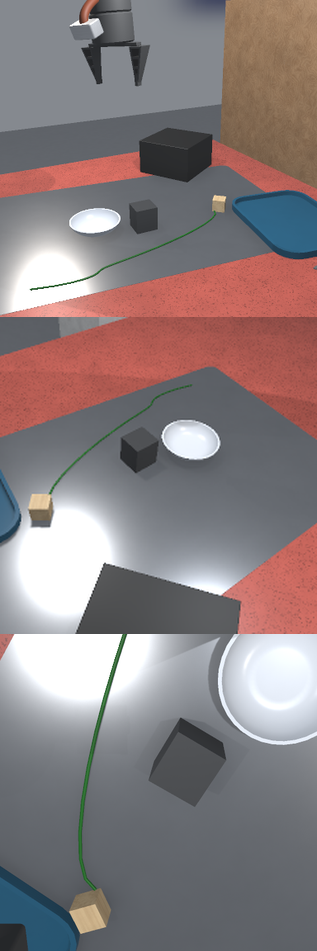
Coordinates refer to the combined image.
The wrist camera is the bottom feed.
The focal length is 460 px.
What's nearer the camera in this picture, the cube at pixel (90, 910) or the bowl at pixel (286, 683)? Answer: the bowl
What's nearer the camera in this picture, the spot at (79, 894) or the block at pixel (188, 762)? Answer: the block at pixel (188, 762)
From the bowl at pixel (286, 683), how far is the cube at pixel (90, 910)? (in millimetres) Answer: about 271 millimetres
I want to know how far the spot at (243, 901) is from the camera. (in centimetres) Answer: about 45.2 centimetres
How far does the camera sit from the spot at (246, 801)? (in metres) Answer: about 0.413 metres
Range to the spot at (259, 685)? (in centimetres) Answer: about 37.1 centimetres
